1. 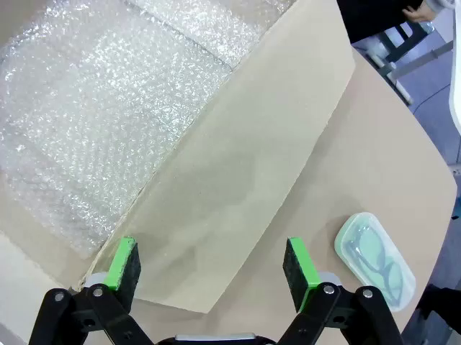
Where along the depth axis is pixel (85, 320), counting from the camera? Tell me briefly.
About 82 mm.
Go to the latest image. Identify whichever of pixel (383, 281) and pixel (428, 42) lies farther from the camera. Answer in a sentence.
I think pixel (428, 42).
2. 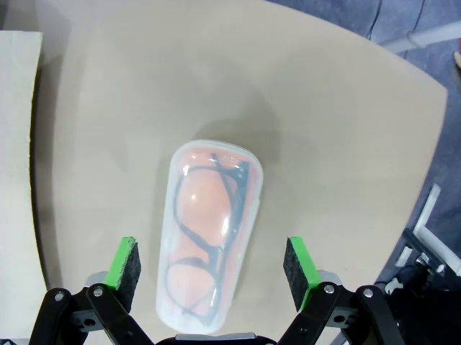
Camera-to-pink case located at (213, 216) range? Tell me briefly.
Roughly 200 mm from the viewpoint.
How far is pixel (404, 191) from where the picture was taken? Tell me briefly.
186 mm or so.
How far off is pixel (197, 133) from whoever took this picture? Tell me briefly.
Roughly 182 mm.
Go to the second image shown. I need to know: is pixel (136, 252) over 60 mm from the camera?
yes
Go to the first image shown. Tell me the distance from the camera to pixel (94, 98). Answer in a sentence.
It's roughly 224 mm from the lens.
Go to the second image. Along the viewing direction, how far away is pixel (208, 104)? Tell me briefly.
175 mm or so.
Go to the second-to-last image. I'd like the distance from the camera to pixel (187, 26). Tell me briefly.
Roughly 250 mm from the viewpoint.
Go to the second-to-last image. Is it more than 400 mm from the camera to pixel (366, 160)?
no
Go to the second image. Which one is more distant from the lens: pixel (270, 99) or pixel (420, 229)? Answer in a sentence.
It would be pixel (420, 229).
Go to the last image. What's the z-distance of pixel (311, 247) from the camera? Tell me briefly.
Roughly 204 mm.
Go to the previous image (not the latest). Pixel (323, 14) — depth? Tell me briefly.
Roughly 209 mm from the viewpoint.
